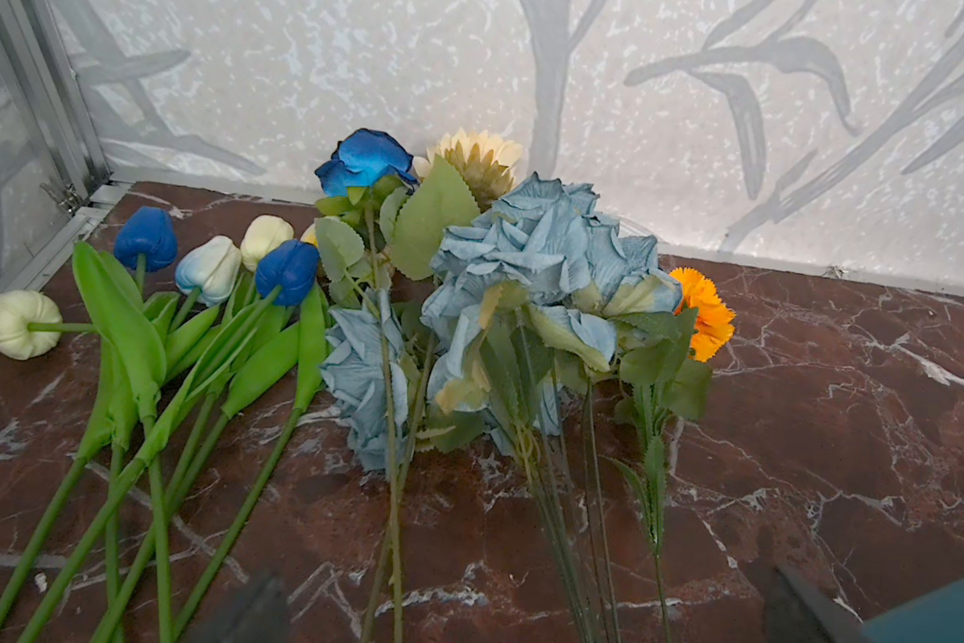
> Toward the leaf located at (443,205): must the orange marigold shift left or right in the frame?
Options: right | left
left
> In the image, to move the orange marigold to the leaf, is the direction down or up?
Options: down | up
up
